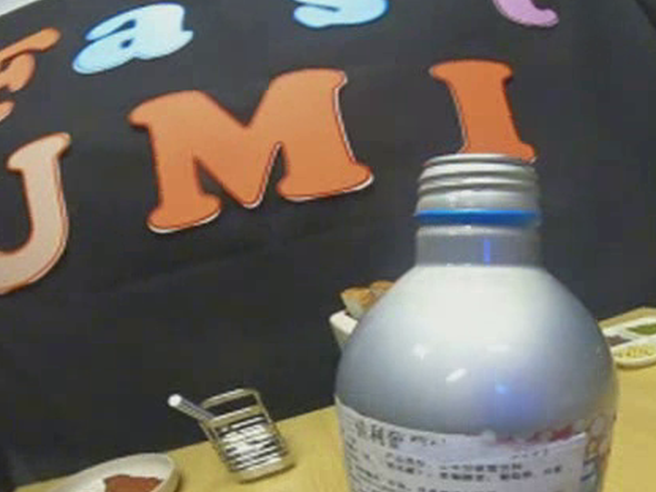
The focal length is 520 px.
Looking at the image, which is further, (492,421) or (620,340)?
(620,340)

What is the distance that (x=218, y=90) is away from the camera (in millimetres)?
678

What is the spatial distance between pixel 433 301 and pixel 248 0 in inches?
28.84

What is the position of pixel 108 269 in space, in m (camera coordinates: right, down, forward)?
(-0.300, 0.021, 0.662)

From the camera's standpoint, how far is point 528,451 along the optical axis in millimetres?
84

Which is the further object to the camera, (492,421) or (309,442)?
(309,442)

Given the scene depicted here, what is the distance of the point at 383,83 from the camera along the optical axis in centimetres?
71.1

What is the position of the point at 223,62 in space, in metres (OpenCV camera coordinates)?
(-0.157, -0.295, 0.675)

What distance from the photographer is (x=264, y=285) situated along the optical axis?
2.261 feet

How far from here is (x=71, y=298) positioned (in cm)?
65.7

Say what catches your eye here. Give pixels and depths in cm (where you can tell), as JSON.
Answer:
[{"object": "metal rack", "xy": [244, 432]}, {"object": "silver bottle", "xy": [475, 394], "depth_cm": 8.8}]

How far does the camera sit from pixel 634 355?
464 millimetres

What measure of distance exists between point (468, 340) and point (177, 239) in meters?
0.62

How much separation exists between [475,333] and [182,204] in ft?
2.06

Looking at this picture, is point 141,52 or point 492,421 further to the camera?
point 141,52

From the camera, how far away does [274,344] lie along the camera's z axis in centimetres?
69.3

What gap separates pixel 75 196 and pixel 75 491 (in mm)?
426

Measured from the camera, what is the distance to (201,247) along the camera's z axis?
2.219 ft
